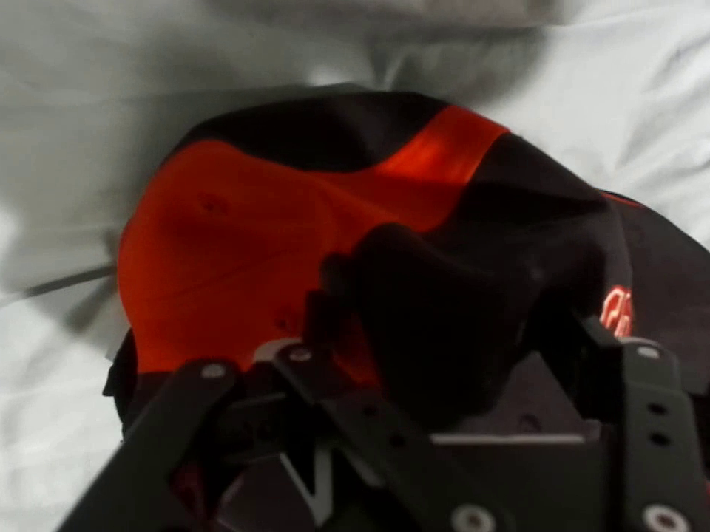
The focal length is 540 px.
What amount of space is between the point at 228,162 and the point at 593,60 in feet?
0.57

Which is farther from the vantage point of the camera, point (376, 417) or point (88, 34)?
point (88, 34)

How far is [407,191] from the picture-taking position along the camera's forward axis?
0.582 feet

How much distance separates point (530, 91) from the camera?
247mm

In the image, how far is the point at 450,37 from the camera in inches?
9.05

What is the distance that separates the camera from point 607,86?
10.00 inches

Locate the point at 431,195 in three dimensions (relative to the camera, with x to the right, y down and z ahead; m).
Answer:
(0.025, -0.023, 0.178)

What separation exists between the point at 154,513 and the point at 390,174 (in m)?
0.13

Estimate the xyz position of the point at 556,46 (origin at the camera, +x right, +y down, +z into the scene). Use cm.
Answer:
(8.9, -9.7, 24.2)

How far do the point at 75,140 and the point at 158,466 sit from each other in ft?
0.56

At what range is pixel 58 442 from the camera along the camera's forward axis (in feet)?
0.84

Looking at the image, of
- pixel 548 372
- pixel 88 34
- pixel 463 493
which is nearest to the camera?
pixel 463 493

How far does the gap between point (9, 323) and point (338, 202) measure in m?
0.17

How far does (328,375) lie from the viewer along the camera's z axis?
0.11m

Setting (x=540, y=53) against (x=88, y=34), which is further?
(x=540, y=53)

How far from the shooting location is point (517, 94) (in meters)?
0.25

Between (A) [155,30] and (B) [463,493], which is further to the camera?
(A) [155,30]

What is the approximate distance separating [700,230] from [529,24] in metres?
0.14

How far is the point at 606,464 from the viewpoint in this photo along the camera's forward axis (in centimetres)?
9.2

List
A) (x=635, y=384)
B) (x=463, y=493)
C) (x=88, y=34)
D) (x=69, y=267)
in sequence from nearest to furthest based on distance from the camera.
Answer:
(x=463, y=493), (x=635, y=384), (x=88, y=34), (x=69, y=267)

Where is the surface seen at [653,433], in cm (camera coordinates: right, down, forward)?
(4.9, 2.8, 9.1)

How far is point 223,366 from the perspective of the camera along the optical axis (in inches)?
4.56

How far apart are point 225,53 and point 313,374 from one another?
0.497 feet
